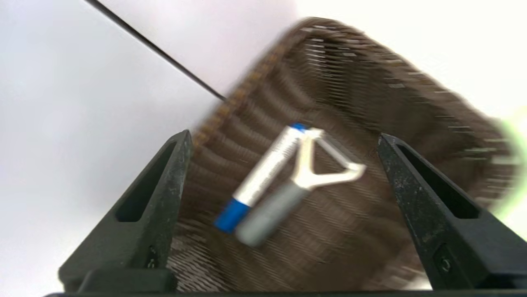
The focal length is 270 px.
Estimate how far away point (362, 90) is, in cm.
23.4
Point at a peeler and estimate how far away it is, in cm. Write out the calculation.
Pixel: (264, 219)
Edges: (256, 246), (339, 145)
Size in pixels = sqrt((339 - 256)**2 + (246 - 145)**2) = 131 px
Physical size ~ 14.0 cm
Depth = focal length * physical size / size in pixels = 270 * 14.0 / 131 = 28.9 cm
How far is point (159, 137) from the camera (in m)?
0.24
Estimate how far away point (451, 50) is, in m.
0.28
